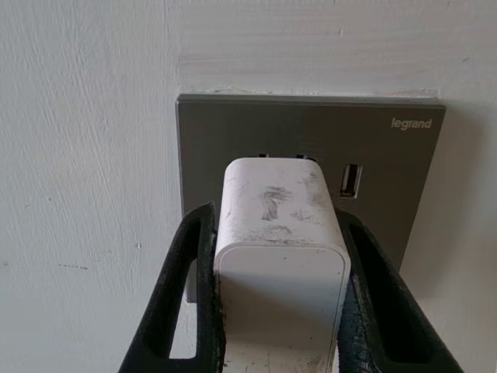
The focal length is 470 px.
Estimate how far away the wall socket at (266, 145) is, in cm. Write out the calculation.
True size ≈ 9.0 cm
Opposite edges: (176, 123), (424, 186)
Apparent size = sqrt((424 - 176)^2 + (186 - 123)^2) = 256 px
Depth = focal length * true size / apparent size = 470 * 9.0 / 256 = 16.5 cm
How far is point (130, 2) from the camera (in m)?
0.14
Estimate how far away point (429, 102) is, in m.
0.15
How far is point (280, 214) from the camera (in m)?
0.11
